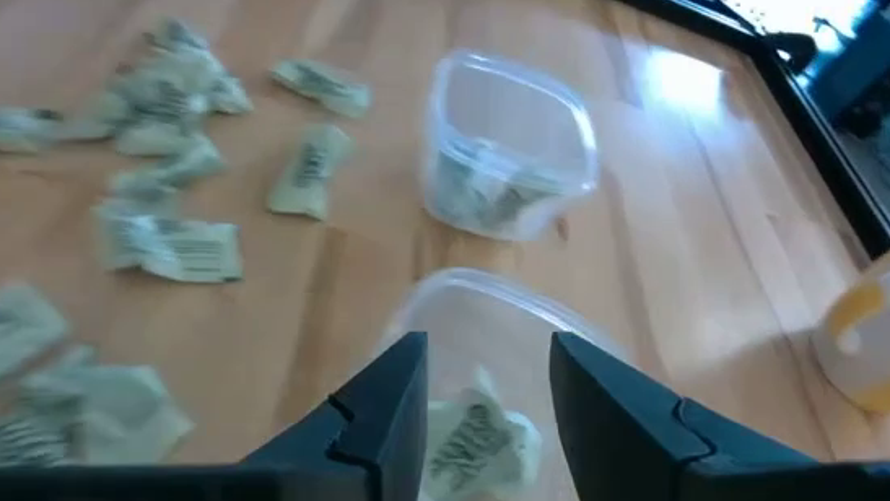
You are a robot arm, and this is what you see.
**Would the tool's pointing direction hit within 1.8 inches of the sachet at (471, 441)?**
No

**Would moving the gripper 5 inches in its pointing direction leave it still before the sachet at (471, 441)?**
No

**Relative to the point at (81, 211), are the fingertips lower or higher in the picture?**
Lower

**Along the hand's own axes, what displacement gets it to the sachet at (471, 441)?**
Left by 0.2 inches, then down by 2.7 inches, then forward by 2.4 inches

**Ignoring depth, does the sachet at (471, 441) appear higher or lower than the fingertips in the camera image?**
Lower

